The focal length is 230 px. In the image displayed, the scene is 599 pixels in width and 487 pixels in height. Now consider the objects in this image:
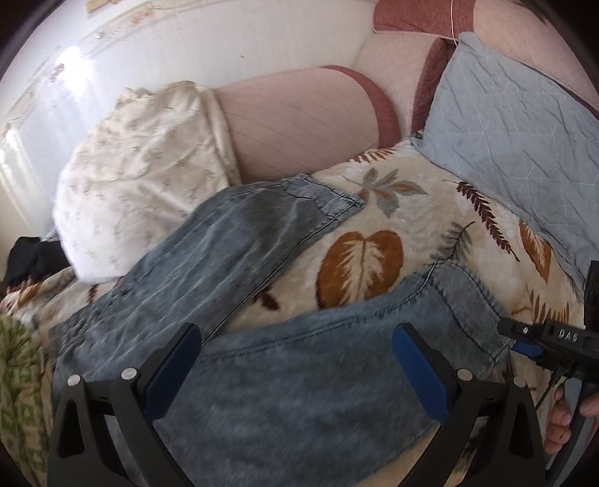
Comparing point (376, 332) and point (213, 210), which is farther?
point (213, 210)

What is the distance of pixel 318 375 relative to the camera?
0.20 meters

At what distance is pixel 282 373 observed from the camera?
202 mm

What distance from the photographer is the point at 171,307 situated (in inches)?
9.25

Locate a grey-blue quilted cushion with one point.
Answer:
[517, 131]

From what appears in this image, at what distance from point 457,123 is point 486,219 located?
0.23m

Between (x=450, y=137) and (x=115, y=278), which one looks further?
(x=450, y=137)

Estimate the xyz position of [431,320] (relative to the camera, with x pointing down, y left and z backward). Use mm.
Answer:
(62, -135, -194)

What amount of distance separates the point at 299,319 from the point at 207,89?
18.77 inches

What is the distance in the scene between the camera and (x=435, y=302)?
200 millimetres

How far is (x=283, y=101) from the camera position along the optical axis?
38.8 centimetres

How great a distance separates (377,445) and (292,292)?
0.19 m

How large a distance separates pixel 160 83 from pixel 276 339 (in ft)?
2.25

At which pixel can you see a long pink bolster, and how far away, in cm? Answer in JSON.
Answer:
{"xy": [300, 120], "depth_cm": 40.3}

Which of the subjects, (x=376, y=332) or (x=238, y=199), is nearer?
(x=376, y=332)

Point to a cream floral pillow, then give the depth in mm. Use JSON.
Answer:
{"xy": [142, 169], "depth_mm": 281}

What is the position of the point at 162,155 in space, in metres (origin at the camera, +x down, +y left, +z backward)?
(-0.164, 0.213, -0.298)

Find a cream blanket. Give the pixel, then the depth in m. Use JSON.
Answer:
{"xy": [419, 225], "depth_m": 0.309}

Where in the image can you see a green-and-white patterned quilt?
[19, 375]

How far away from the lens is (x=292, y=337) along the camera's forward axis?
0.22 m

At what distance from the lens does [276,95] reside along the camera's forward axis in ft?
1.27

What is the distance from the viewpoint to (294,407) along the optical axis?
17.8cm
